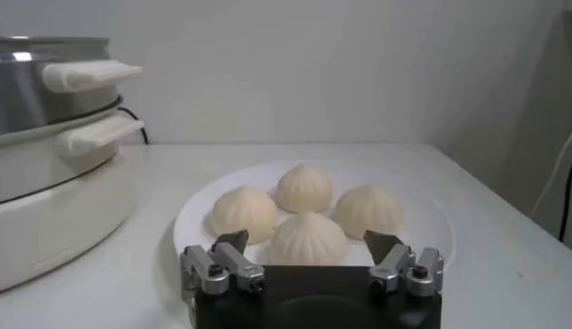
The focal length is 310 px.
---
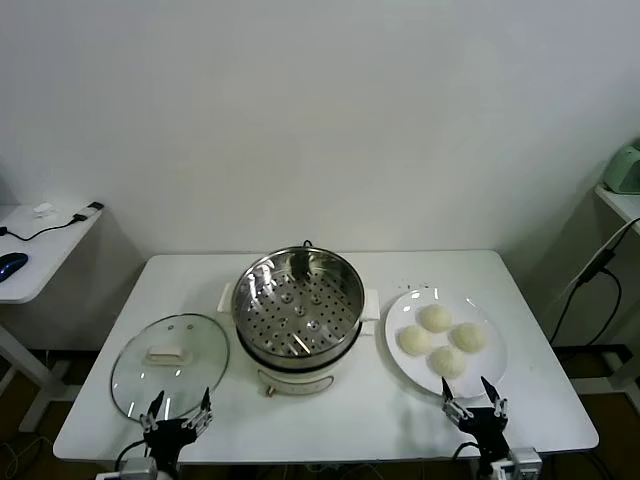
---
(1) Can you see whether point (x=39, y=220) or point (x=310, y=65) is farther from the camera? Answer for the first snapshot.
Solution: Point (x=310, y=65)
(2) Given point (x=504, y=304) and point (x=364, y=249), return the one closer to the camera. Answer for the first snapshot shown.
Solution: Point (x=504, y=304)
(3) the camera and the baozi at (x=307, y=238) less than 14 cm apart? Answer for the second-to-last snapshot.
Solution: Nope
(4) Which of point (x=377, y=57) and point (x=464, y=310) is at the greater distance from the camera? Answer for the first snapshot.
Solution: Point (x=377, y=57)
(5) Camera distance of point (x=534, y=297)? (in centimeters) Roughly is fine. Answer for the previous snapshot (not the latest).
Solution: Around 28 cm
